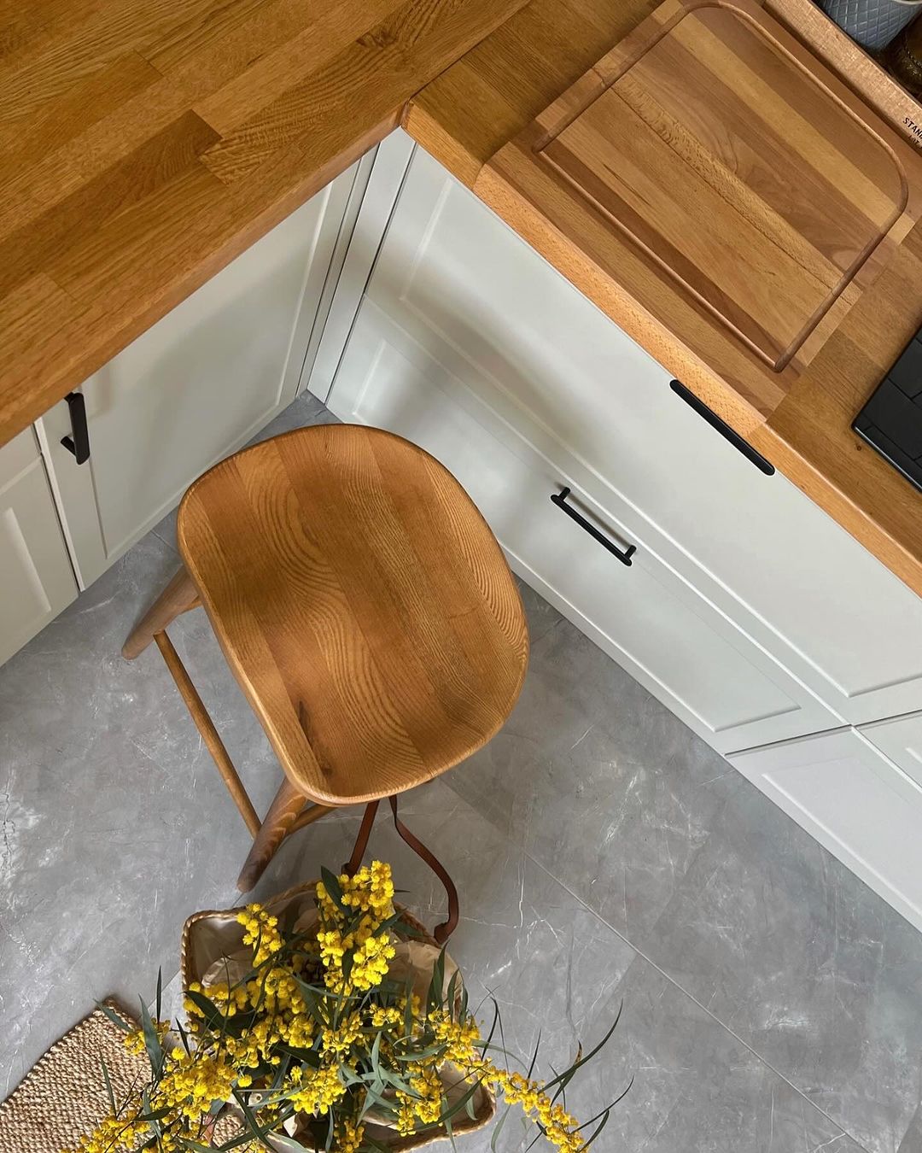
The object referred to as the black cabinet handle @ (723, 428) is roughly 0.14 m long.
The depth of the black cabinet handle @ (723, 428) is 1.49 m.
